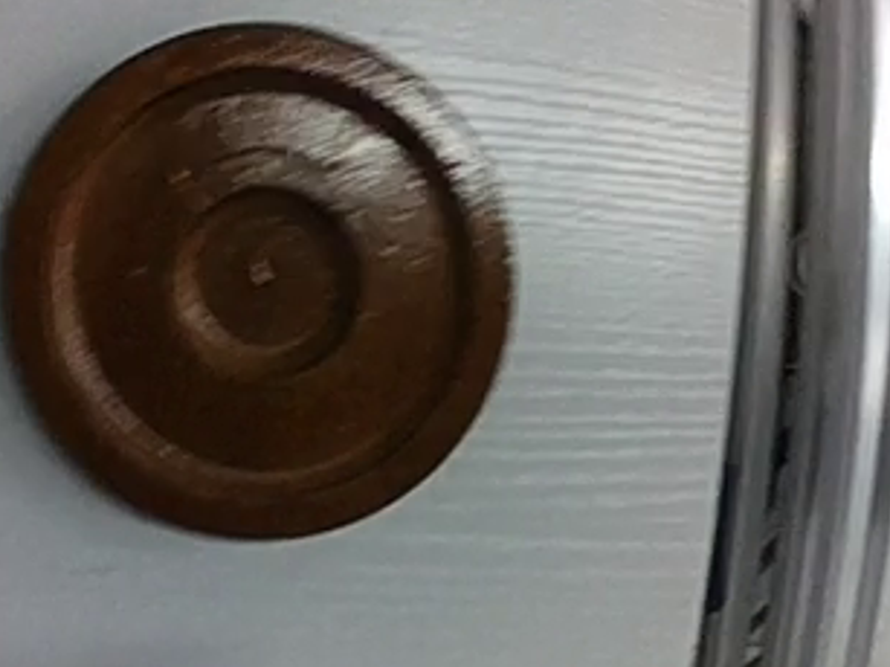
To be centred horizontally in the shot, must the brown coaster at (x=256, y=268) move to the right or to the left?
Right.

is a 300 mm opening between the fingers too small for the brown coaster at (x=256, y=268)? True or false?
False.

